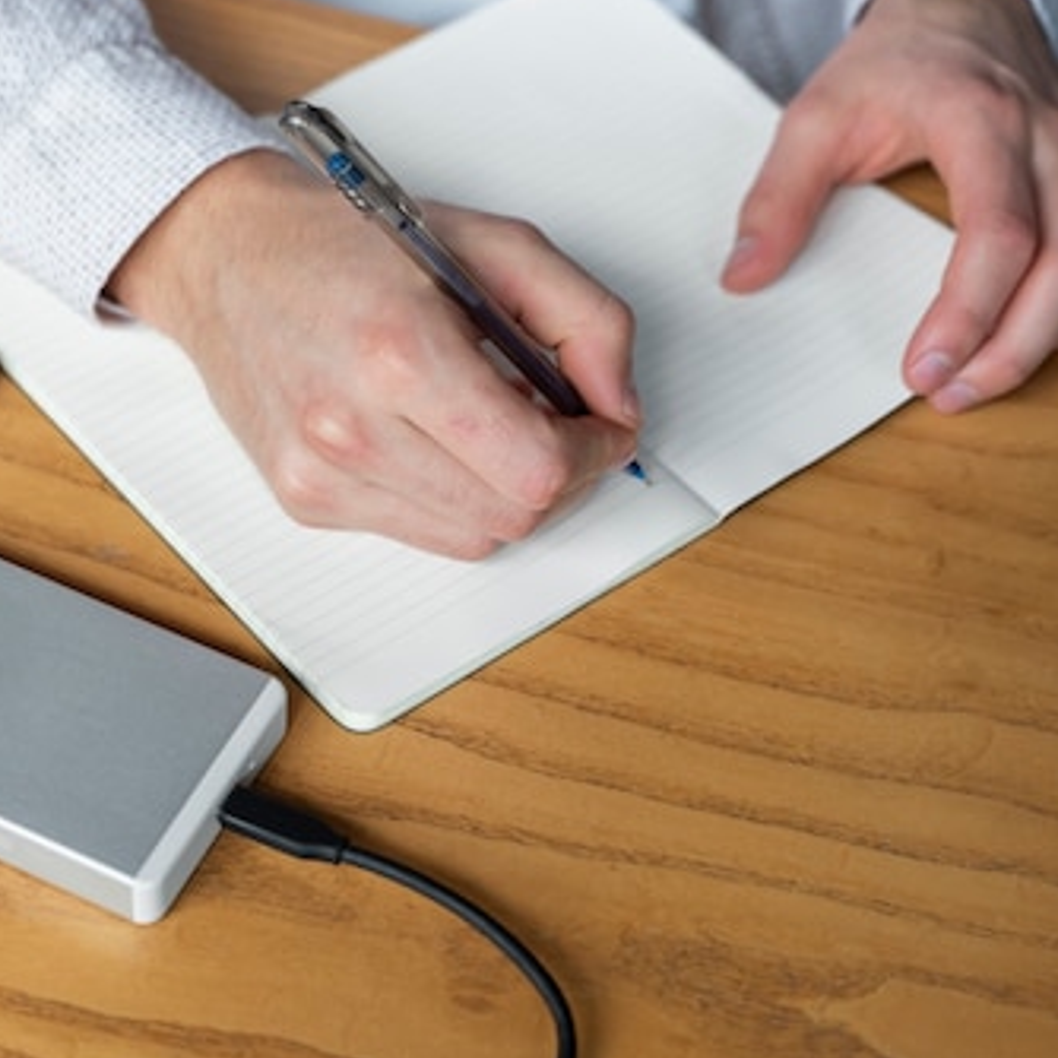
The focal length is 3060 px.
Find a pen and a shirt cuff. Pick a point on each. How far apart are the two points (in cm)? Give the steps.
Pen: at (426, 248), depth ≈ 73.7 cm
Shirt cuff: at (102, 166), depth ≈ 81.1 cm
Difference across the image ≈ 8.6 cm
Depth difference = 81.1 − 73.7 = 7.4 cm
Total distance = √(difference across the image² + depth difference²) = √(8.6² + 7.4²) = 11.3 cm
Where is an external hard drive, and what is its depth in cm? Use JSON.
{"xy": [33, 726], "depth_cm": 70.7}
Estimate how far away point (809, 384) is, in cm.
79.3
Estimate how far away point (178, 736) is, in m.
0.71
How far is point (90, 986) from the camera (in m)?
0.69
